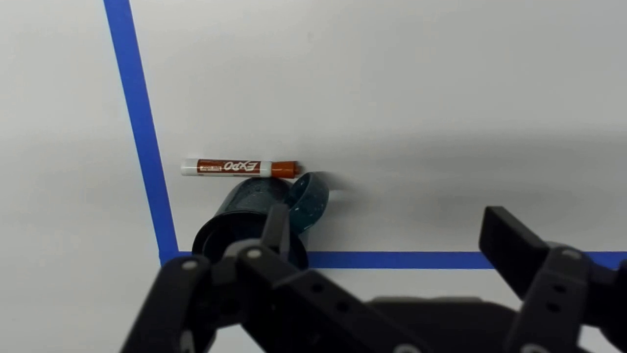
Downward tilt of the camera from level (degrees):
68 deg
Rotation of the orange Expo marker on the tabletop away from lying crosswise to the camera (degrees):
2 deg
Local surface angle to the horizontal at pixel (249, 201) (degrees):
85 deg
